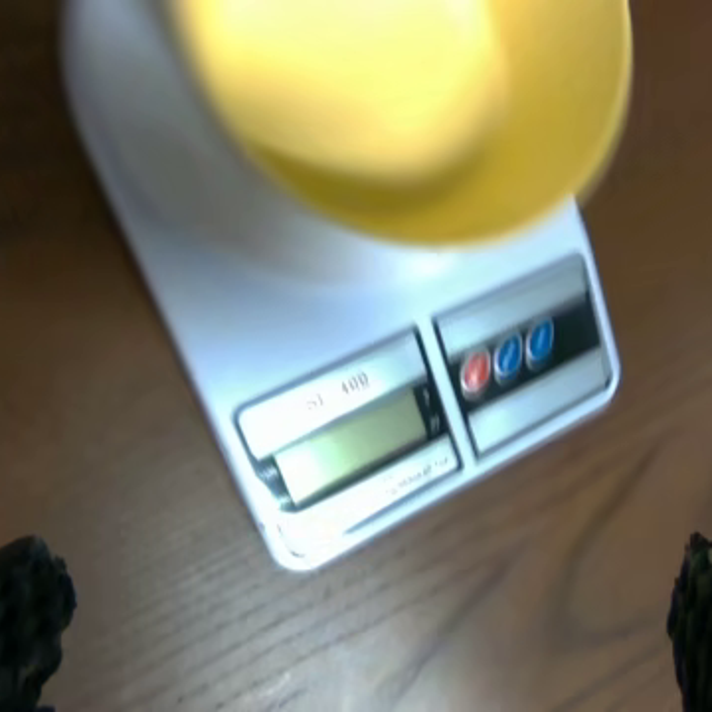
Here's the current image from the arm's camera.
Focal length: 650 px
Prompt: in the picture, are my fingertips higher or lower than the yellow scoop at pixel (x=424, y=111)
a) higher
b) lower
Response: b) lower

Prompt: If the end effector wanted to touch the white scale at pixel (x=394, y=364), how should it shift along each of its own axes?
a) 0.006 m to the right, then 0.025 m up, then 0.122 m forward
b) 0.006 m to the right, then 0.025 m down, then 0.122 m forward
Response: b) 0.006 m to the right, then 0.025 m down, then 0.122 m forward

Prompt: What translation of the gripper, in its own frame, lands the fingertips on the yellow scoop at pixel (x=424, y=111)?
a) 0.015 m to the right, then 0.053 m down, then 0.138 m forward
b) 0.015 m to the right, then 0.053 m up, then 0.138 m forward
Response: b) 0.015 m to the right, then 0.053 m up, then 0.138 m forward

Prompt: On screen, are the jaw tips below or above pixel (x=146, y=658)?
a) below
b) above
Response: b) above

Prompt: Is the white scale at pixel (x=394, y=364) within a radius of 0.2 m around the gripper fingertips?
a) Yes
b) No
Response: a) Yes

